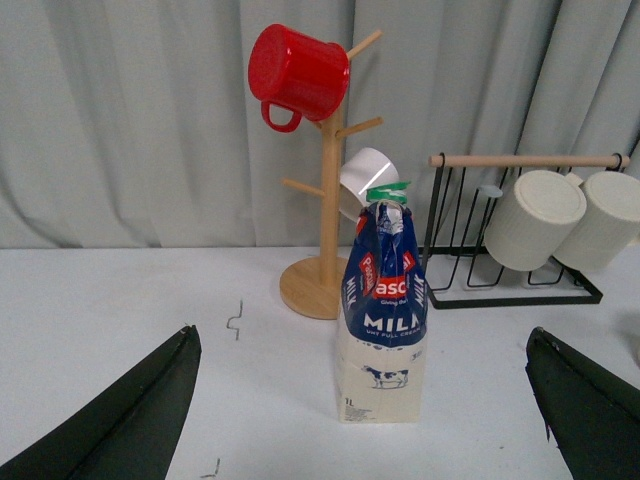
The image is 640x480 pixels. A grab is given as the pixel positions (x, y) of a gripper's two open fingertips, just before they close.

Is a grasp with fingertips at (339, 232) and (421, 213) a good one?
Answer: Yes

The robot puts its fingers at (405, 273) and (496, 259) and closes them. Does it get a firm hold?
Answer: No

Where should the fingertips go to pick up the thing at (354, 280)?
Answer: [[338, 248], [435, 229]]

